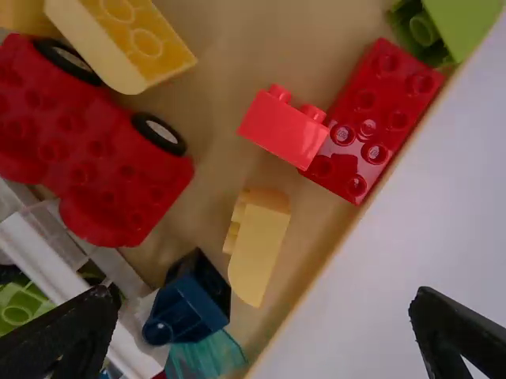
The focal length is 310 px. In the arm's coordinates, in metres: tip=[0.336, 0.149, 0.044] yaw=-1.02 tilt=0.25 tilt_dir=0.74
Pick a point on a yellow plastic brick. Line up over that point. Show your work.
Yellow plastic brick: pixel (261, 217)
Where the gripper would land: (265, 251)
Gap right in the image ~ -0.001 m
Gap up in the image ~ 0.015 m
Image right, in the arm's axes = (cos(yaw), sin(yaw)) = (cos(-1.02), sin(-1.02)) = (0.523, -0.852)
Image up, in the arm's axes = (-sin(yaw), cos(yaw)) = (0.852, 0.523)
Move = gap right * image right + gap up * image up = -0.001 * (0.523, -0.852) + 0.015 * (0.852, 0.523) = (0.012, 0.009) m
New position = tip + move = (0.336, 0.149) + (0.012, 0.009) = (0.348, 0.158) m
Length of the move = sqrt(0.012**2 + 0.009**2) = 0.015 m
Lined up before the move (within 0.02 m)? 0.015 < 0.02, so yes
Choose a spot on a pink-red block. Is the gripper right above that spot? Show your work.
Pink-red block: pixel (375, 114)
Where the gripper would land: (265, 251)
Gap right in the image ~ 0.045 m
Gap up in the image ~ 0.058 m
Image right, in the arm's axes = (cos(yaw), sin(yaw)) = (cos(-1.02), sin(-1.02)) = (0.523, -0.852)
Image up, in the arm's axes = (-sin(yaw), cos(yaw)) = (0.852, 0.523)
Move = gap right * image right + gap up * image up = 0.045 * (0.523, -0.852) + 0.058 * (0.852, 0.523) = (0.073, -0.008) m
New position = tip + move = (0.336, 0.149) + (0.073, -0.008) = (0.409, 0.141) m
Length of the move = sqrt(0.073**2 + (-0.008)**2) = 0.073 m
Lined up (within 0.02 m)? 0.073 >= 0.02, so no
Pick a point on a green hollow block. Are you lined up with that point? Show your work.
Green hollow block: pixel (439, 31)
Where the gripper would land: (265, 251)
Gap right in the image ~ 0.068 m
Gap up in the image ~ 0.090 m
Image right, in the arm's axes = (cos(yaw), sin(yaw)) = (cos(-1.02), sin(-1.02)) = (0.523, -0.852)
Image up, in the arm's axes = (-sin(yaw), cos(yaw)) = (0.852, 0.523)
Move = gap right * image right + gap up * image up = 0.068 * (0.523, -0.852) + 0.090 * (0.852, 0.523) = (0.112, -0.011) m
New position = tip + move = (0.336, 0.149) + (0.112, -0.011) = (0.448, 0.138) m
Length of the move = sqrt(0.112**2 + (-0.011)**2) = 0.113 m
Lined up (within 0.02 m)? 0.113 >= 0.02, so no
